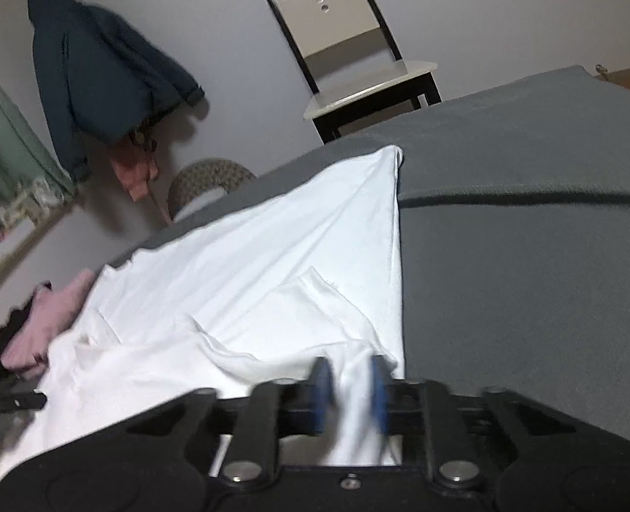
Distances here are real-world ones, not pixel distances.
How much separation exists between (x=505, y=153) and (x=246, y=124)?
1.43m

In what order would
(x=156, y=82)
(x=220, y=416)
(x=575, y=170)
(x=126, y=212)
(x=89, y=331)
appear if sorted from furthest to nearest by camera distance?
(x=126, y=212) → (x=156, y=82) → (x=89, y=331) → (x=575, y=170) → (x=220, y=416)

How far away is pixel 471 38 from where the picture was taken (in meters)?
1.22

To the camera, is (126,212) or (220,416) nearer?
(220,416)

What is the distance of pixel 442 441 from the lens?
6.1 cm

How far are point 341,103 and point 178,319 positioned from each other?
90.2 cm

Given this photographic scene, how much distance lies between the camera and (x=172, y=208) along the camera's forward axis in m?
1.65

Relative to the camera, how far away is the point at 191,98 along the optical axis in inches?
53.72

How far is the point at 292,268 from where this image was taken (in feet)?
0.80

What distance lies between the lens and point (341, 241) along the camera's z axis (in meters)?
0.23

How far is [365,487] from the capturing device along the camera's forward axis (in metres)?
0.05

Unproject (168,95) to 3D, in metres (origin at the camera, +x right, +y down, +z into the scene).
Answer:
(-0.588, -0.635, 1.272)

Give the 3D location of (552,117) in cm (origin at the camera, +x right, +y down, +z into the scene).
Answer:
(20.0, -12.4, 25.2)

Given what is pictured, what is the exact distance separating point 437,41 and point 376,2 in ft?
0.96

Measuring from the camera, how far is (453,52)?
1.26 m

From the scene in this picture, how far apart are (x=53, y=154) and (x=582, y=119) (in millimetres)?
1606

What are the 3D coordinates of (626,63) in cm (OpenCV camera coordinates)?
(148.3, -99.6, 111.7)

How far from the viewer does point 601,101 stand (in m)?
0.24

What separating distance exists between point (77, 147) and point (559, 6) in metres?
2.00

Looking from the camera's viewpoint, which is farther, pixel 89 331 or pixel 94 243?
pixel 94 243

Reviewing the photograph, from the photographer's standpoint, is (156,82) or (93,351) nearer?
(93,351)

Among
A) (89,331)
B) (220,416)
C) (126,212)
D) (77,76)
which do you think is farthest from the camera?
(126,212)

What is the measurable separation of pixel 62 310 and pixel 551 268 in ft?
1.75
